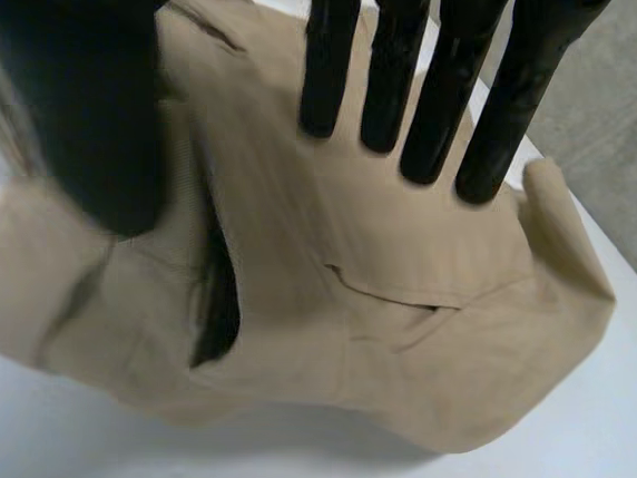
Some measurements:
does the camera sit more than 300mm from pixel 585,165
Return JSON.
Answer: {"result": true}
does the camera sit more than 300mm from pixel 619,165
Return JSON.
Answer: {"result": true}
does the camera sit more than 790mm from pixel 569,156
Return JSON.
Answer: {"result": false}
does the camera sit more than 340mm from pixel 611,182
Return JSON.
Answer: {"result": true}
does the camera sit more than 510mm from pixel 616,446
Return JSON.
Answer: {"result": false}
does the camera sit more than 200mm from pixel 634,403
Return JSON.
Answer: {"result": true}
